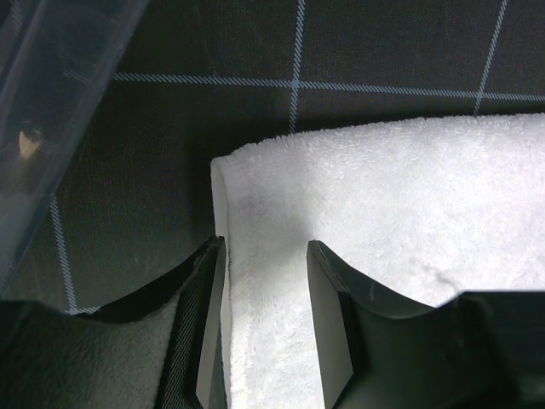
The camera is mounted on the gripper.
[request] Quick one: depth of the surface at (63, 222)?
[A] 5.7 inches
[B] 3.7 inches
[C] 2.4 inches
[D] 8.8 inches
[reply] A
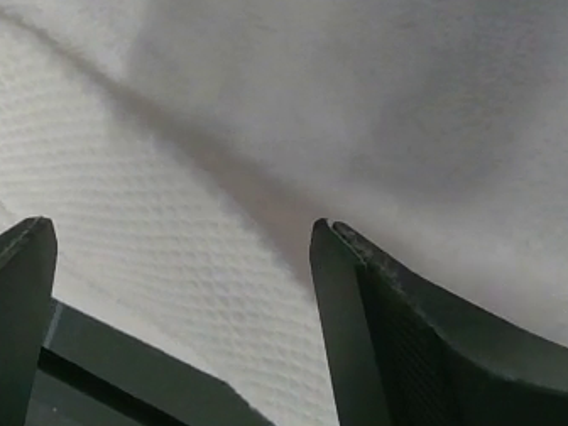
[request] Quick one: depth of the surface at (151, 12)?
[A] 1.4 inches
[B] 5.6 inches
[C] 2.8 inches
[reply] B
